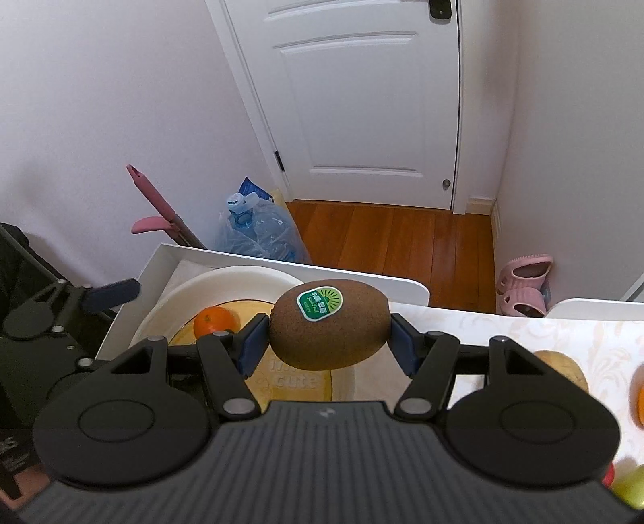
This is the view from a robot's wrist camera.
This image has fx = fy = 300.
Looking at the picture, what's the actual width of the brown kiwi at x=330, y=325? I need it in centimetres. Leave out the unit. 5.2
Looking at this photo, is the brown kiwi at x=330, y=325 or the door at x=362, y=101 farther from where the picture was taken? door
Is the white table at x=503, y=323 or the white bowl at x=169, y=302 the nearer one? white table
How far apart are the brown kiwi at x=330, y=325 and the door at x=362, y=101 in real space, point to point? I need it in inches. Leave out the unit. 40.7
